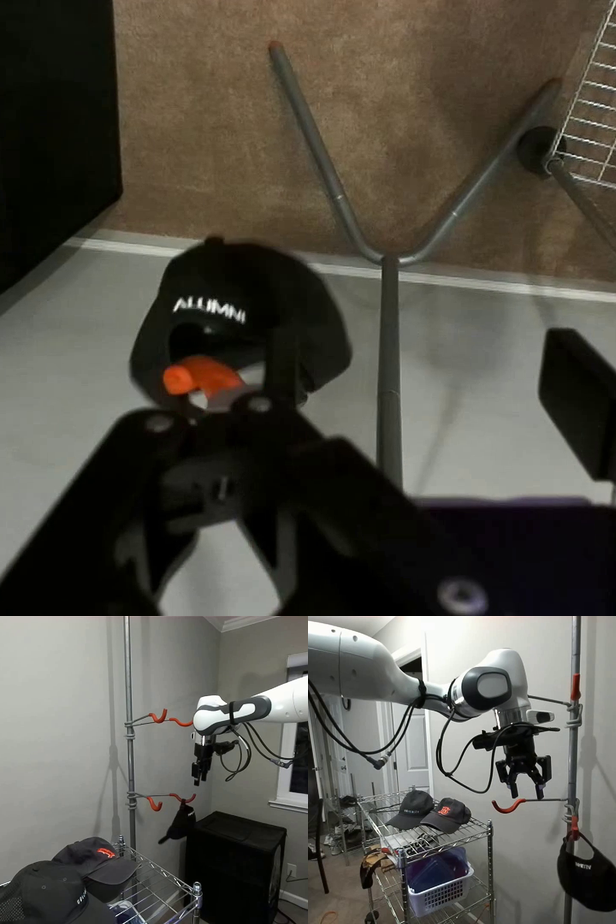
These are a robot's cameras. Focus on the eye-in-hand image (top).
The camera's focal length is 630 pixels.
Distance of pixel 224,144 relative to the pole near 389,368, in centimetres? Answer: 72
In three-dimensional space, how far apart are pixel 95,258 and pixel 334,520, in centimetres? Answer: 131
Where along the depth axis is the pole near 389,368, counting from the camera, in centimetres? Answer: 79
